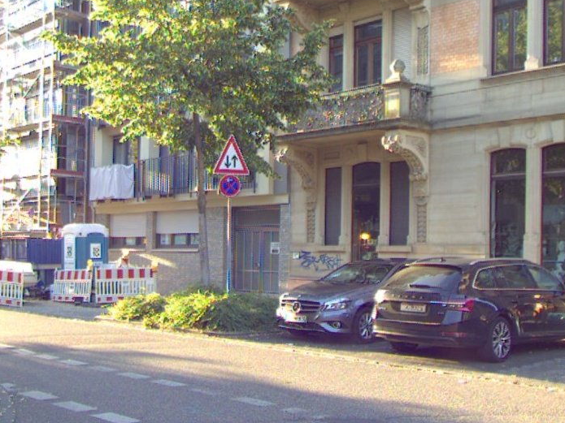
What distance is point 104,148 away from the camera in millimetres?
30145

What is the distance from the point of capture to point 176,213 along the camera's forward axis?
89.1ft

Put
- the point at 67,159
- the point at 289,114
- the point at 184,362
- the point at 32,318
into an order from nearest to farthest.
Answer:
the point at 184,362, the point at 32,318, the point at 289,114, the point at 67,159

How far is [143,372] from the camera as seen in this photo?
9261mm

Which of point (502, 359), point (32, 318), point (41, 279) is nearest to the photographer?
point (502, 359)

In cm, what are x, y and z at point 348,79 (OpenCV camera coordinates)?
(170, -341, 2239)

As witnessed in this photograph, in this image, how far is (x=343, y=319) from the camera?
14.1 meters

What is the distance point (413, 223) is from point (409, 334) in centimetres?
836

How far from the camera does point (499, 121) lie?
1905 cm

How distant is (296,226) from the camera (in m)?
23.2

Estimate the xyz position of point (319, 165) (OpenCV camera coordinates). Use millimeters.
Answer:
(947, -1235, 22822)

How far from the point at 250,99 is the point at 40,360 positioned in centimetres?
842

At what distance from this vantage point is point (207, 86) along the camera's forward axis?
55.6ft

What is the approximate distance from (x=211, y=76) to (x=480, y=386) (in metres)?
10.3

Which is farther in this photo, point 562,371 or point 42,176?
point 42,176

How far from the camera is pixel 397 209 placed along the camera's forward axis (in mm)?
21051

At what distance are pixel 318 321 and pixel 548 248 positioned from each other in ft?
24.9

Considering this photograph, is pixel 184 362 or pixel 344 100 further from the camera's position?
pixel 344 100

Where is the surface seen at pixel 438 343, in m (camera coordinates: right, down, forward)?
(2.47, 2.07, 13.47)

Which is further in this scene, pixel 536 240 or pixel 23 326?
pixel 536 240

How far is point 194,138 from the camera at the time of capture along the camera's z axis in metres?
17.4

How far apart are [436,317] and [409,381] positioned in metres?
2.40

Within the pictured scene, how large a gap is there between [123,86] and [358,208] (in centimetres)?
1053
